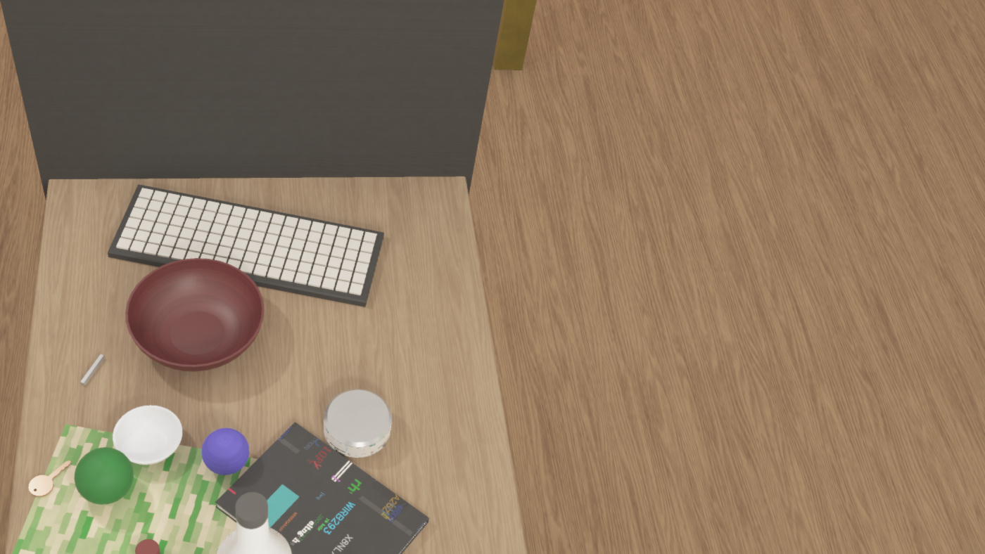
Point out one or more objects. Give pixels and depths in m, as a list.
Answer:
- keyboard [250, 243]: 1.683 m
- bowl [148, 434]: 1.492 m

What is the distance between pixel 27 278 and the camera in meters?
2.48

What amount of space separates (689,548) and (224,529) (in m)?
1.14

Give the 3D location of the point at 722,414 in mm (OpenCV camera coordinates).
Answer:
(477, 286, 2511)

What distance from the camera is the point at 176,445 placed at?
4.803 feet

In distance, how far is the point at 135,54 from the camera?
1.57m

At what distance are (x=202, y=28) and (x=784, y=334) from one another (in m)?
1.57

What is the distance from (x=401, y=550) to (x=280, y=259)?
0.46m

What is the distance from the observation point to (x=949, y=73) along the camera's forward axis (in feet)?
10.88

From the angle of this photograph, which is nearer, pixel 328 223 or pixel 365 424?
pixel 365 424

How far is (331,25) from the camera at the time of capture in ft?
5.16

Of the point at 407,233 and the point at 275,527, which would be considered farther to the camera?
the point at 407,233

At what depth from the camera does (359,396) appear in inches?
60.34

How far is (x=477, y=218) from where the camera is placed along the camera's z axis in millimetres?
2754

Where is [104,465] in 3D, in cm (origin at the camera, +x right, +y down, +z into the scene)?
(-44.7, 21.7, 139.1)

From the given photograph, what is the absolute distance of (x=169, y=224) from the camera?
1.69m

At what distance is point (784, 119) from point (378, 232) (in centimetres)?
168.4

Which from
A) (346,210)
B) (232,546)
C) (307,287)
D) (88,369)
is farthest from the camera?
(346,210)
